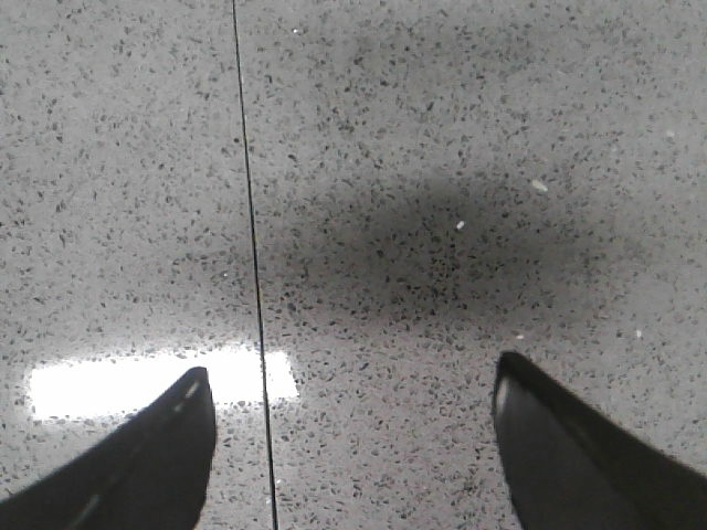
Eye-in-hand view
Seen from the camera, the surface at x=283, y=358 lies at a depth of 23.0 centimetres.
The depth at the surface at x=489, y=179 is 23.5 centimetres.
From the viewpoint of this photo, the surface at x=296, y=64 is 22.9 centimetres away.
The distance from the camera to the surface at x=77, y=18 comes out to 22.3 centimetres.
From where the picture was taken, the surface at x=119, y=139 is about 22.5 centimetres away.
